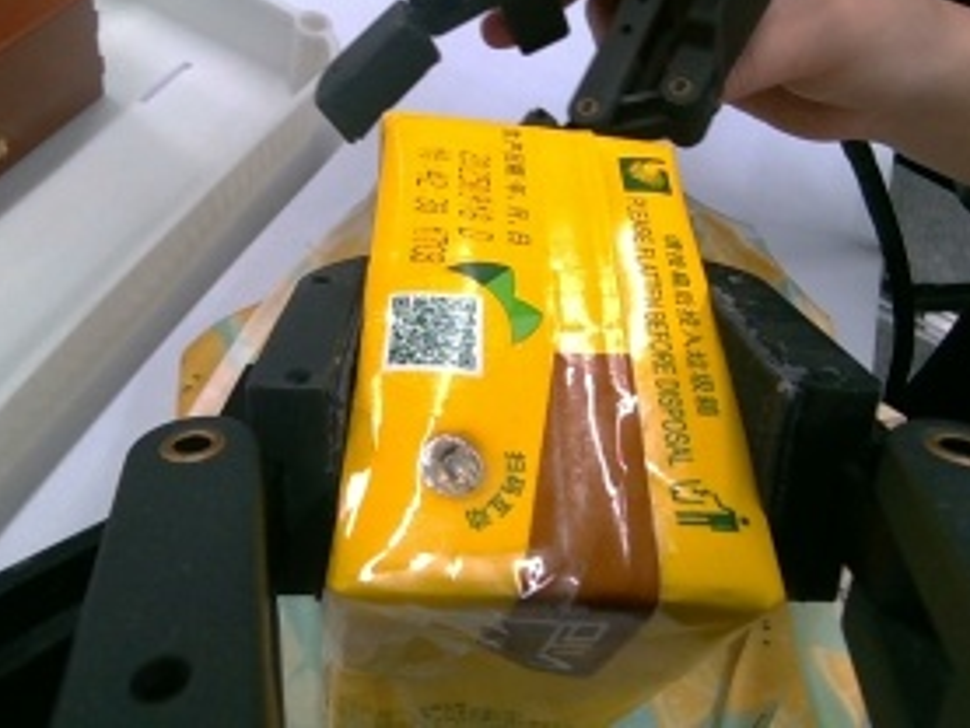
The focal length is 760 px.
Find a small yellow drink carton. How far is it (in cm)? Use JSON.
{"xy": [555, 568], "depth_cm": 7.0}
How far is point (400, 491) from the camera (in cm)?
7.3
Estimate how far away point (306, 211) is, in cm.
32.4
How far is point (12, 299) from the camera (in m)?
0.266
